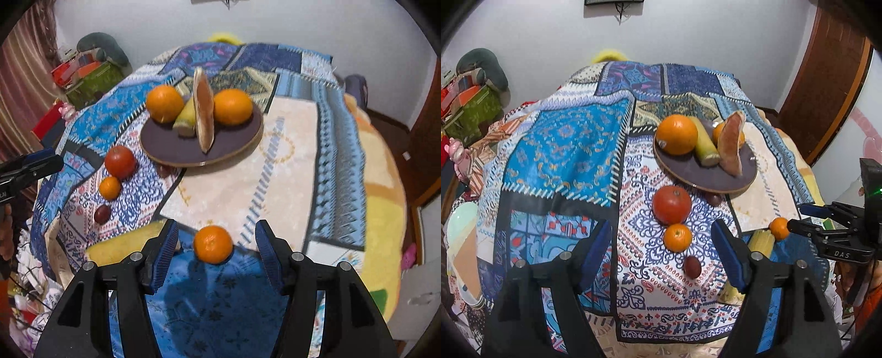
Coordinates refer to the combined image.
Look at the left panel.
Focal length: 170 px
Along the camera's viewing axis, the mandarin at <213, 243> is 145 mm out.
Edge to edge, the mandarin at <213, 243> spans 37 mm.
